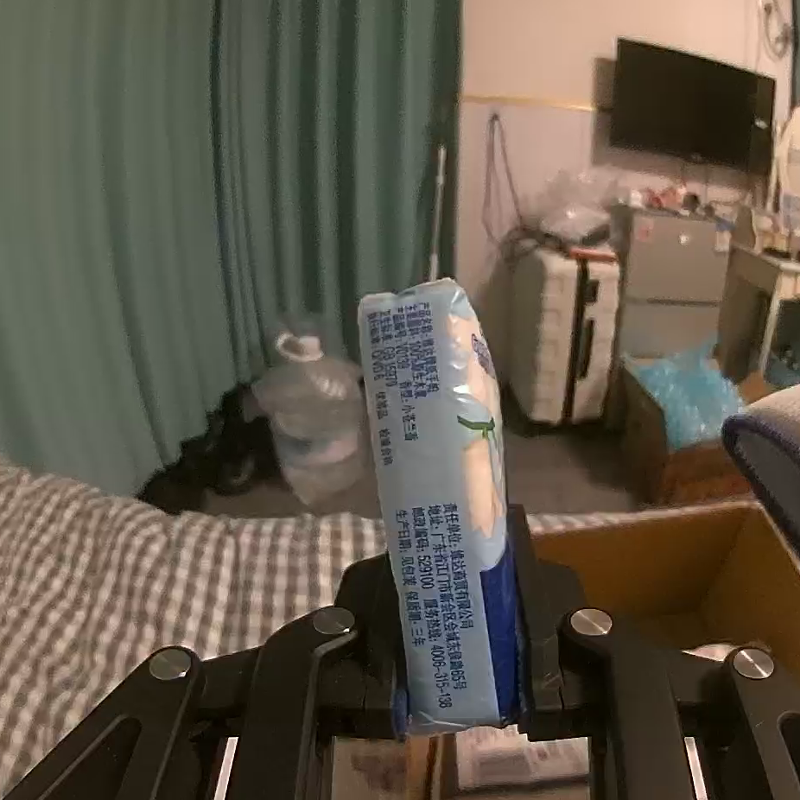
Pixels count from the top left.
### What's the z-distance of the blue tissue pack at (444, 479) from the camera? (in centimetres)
approximately 7.7 centimetres

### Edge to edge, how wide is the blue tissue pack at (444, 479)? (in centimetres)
approximately 1.9 centimetres

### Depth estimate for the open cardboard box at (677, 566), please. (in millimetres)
approximately 309 millimetres

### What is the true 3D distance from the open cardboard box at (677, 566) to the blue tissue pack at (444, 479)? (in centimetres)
approximately 29.2 centimetres

